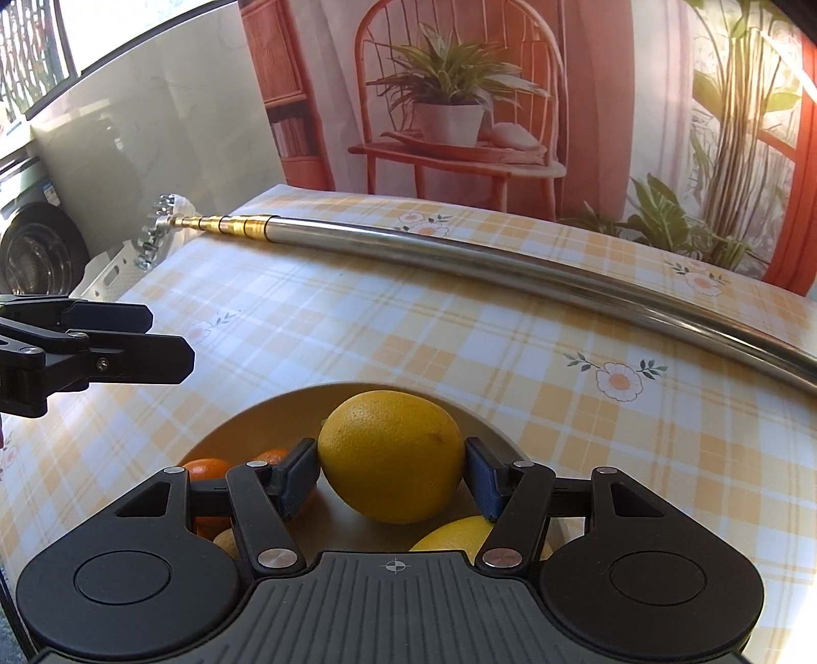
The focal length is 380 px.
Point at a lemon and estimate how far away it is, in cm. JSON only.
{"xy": [389, 450], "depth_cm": 11.7}
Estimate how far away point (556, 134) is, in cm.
50.7
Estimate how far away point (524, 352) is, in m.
0.228
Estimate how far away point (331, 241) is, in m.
0.337
